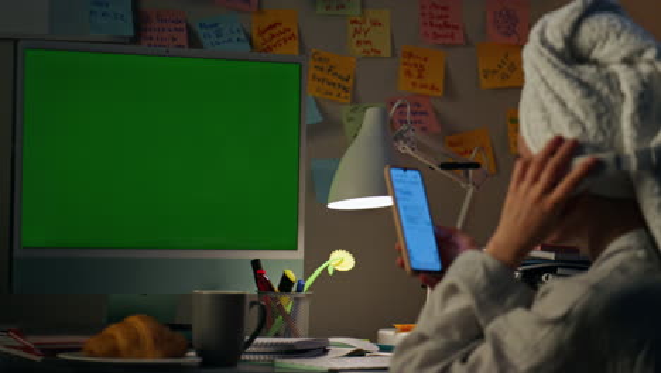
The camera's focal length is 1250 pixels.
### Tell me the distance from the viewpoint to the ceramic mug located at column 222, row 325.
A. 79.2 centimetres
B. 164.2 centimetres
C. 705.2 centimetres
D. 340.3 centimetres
B

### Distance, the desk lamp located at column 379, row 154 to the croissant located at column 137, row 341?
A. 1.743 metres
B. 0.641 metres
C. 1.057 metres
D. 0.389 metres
B

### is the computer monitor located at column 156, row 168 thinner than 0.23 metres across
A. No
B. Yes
A

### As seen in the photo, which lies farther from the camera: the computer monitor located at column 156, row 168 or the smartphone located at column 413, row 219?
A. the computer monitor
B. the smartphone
A

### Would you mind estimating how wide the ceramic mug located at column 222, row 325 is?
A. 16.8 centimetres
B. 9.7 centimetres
B

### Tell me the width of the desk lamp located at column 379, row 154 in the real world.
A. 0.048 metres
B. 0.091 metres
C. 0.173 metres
C

